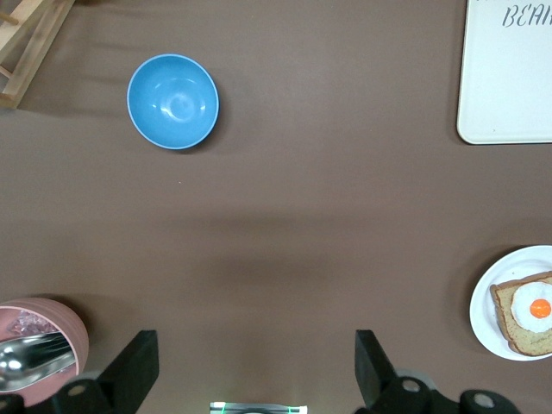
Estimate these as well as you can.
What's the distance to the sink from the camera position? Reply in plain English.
There isn't a sink in this view.

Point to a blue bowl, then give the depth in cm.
172,101, 53.1 centimetres

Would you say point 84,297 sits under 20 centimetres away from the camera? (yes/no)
No

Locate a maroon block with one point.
There isn't a maroon block in this view.

